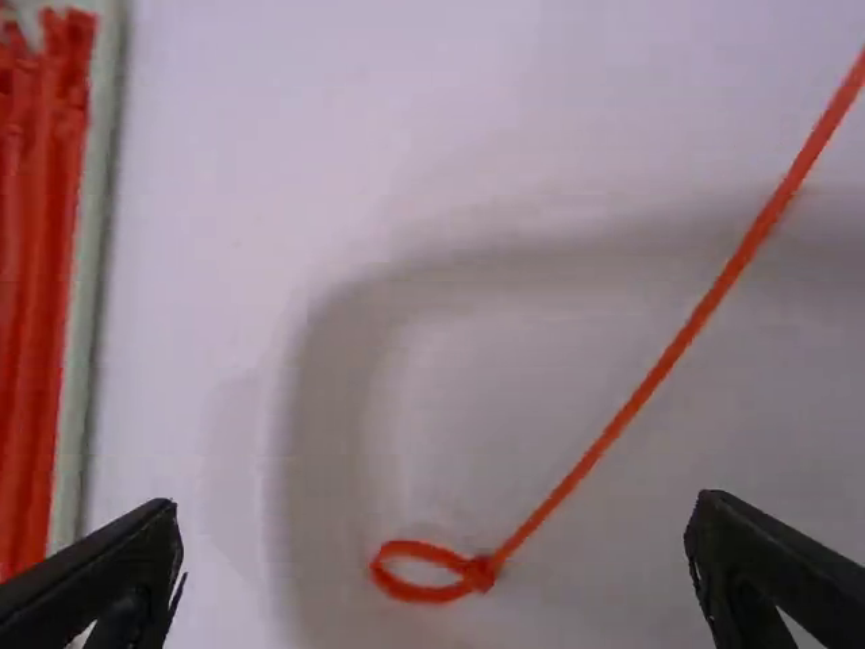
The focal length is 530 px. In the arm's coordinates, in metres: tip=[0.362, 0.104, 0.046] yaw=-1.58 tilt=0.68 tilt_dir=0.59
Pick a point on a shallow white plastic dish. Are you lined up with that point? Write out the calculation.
Shallow white plastic dish: pixel (457, 375)
Going straight down, the gripper lands at: (547, 461)
Offset right in the image ≈ -0.030 m
Offset up in the image ≈ 0.029 m
Image right, in the arm's axes = (cos(yaw), sin(yaw)) = (cos(-1.58), sin(-1.58)) = (-0.009, -1.000)
Image up, in the arm's axes = (-sin(yaw), cos(yaw)) = (1.000, -0.009)
Move = offset right × image right + offset up × image up = -0.030 × (-0.009, -1.000) + 0.029 × (1.000, -0.009) = (0.029, 0.030) m
Goal = tip + move = (0.362, 0.104) + (0.029, 0.030) = (0.391, 0.134) m
Distance to move = √(0.029² + 0.030²) = 0.042 m
Lined up (within 0.02 m)? 0.042 ≥ 0.02, so no
